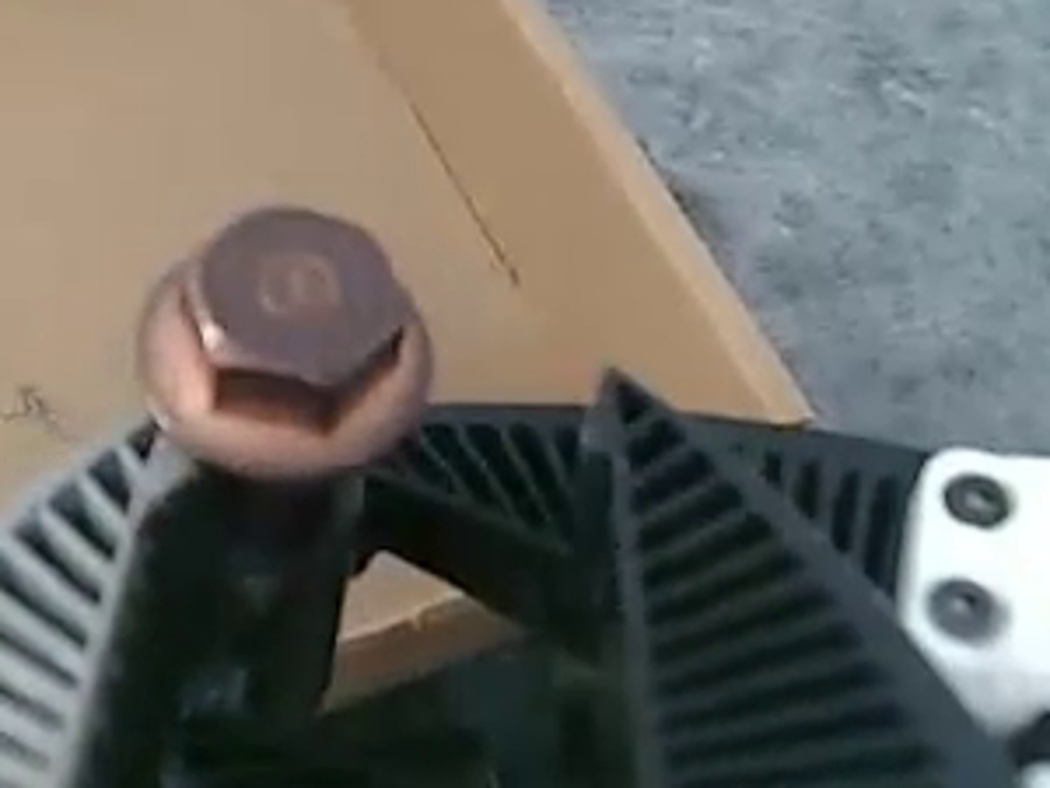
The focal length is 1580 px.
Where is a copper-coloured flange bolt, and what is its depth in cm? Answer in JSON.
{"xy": [278, 348], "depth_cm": 10.5}
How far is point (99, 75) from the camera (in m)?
0.25
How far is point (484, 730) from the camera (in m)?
0.20
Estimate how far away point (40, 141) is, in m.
0.24
